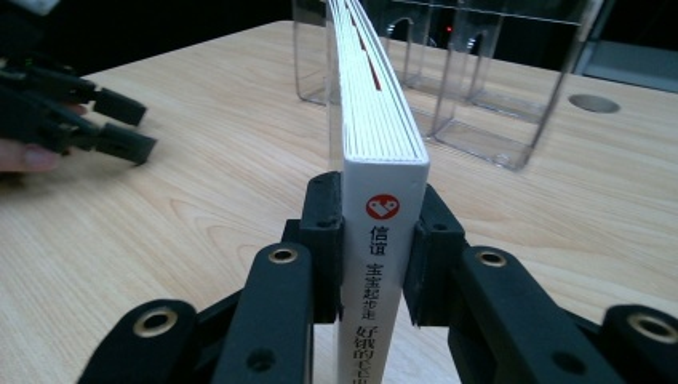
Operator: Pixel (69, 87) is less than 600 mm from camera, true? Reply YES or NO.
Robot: YES.
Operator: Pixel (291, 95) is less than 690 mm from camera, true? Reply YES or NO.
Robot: YES.
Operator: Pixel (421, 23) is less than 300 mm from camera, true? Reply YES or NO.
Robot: NO.
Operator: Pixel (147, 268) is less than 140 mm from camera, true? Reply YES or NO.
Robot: NO.
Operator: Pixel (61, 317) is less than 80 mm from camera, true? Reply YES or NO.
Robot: NO.
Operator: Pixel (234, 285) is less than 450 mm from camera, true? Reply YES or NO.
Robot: YES.
